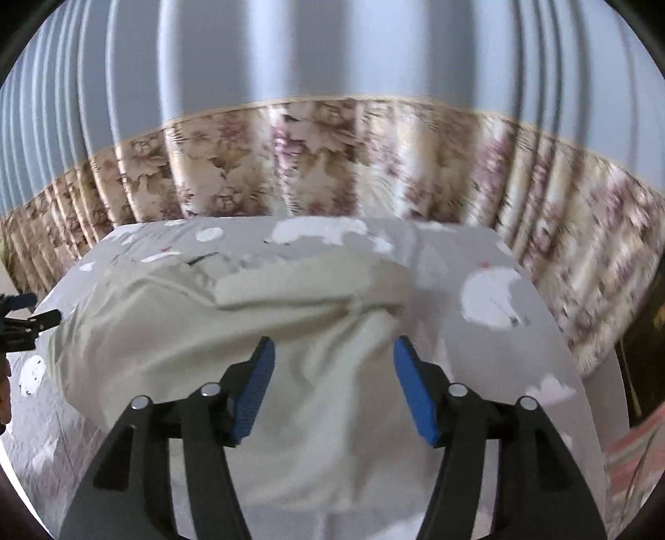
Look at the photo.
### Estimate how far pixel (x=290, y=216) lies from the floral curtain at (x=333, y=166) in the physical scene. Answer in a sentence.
The distance from the floral curtain at (x=333, y=166) to pixel (x=290, y=216) is 14.9 cm.

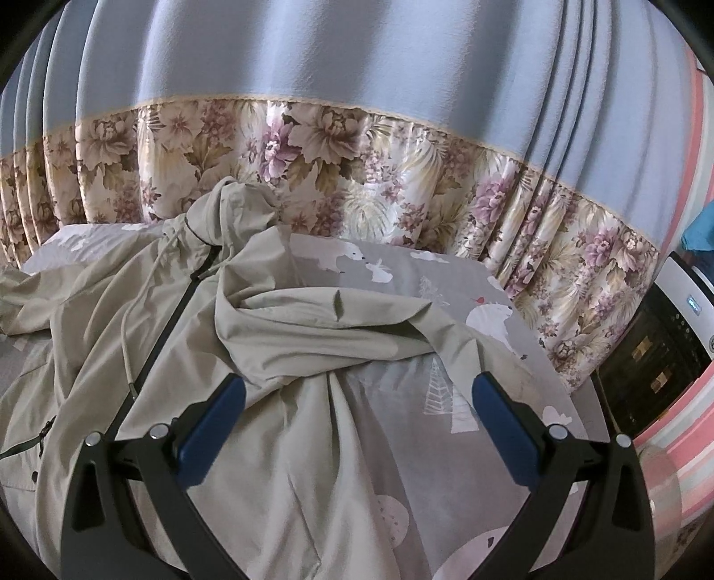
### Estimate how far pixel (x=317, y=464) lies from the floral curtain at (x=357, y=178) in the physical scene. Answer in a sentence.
The distance from the floral curtain at (x=357, y=178) to pixel (x=317, y=464) is 50.0 cm.

